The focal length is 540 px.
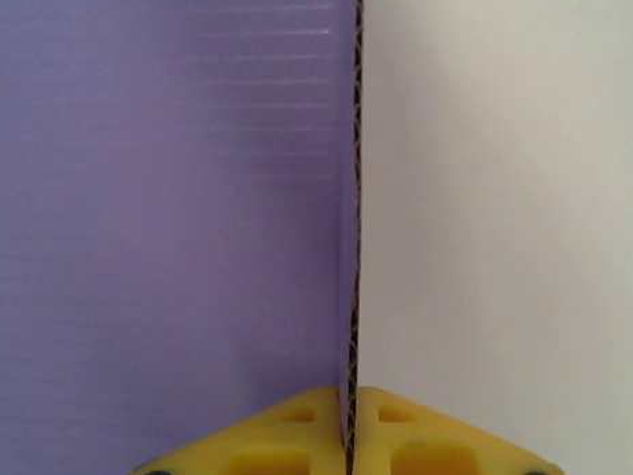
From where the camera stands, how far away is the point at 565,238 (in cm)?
21.7

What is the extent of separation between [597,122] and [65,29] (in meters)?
0.219

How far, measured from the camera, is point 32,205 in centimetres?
10.5

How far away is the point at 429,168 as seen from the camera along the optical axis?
19.5 cm

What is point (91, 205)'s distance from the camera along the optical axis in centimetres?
10.6

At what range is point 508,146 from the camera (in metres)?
0.212

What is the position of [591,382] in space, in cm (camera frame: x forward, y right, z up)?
(21.2, 11.0, -5.8)

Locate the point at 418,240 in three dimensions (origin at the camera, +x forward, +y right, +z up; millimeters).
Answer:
(189, 36, -1)

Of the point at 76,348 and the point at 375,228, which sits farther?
the point at 375,228

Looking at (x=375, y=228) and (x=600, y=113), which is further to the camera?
(x=600, y=113)

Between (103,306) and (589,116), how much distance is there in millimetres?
219

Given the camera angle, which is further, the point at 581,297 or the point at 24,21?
the point at 581,297

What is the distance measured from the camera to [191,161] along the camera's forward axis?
0.353ft

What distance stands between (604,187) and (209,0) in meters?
0.194

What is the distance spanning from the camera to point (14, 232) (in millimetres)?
105

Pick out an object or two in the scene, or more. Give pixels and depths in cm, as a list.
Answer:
- sheet [120, 153]: 10.7 cm

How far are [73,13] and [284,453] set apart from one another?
0.094 meters

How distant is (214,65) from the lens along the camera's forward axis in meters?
0.110
